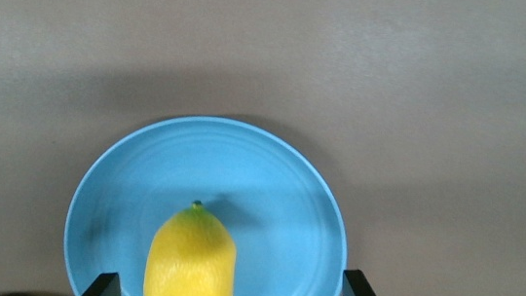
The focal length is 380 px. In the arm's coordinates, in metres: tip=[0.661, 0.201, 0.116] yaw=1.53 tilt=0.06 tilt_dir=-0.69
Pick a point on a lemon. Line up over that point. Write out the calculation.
Lemon: at (191, 261)
Spot straight below the gripper: (246, 196)
Gap right in the image ≈ -0.030 m
Gap up in the image ≈ -0.021 m
Image right, in the arm's axes = (cos(yaw), sin(yaw)) = (cos(1.53), sin(1.53)) = (0.041, 0.999)
Image up, in the arm's axes = (-sin(yaw), cos(yaw)) = (-0.999, 0.041)
Move = gap right × image right + gap up × image up = -0.030 × (0.041, 0.999) + (-0.021) × (-0.999, 0.041) = (0.020, -0.031) m
Goal = tip + move = (0.661, 0.201) + (0.020, -0.031) = (0.681, 0.170) m
Distance to move = √(0.020² + (-0.031)²) = 0.037 m
Lined up before moving (within 0.02 m)? 0.037 ≥ 0.02, so no
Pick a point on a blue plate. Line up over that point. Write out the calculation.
Blue plate: at (278, 209)
Spot straight below the gripper: (246, 196)
Gap right in the image ≈ 0.022 m
Gap up in the image ≈ -0.010 m
Image right, in the arm's axes = (cos(yaw), sin(yaw)) = (cos(1.53), sin(1.53)) = (0.041, 0.999)
Image up, in the arm's axes = (-sin(yaw), cos(yaw)) = (-0.999, 0.041)
Move = gap right × image right + gap up × image up = 0.022 × (0.041, 0.999) + (-0.010) × (-0.999, 0.041) = (0.011, 0.022) m
Goal = tip + move = (0.661, 0.201) + (0.011, 0.022) = (0.672, 0.223) m
Distance to move = √(0.011² + 0.022²) = 0.025 m
Lined up before moving (within 0.02 m)? 0.025 ≥ 0.02, so no
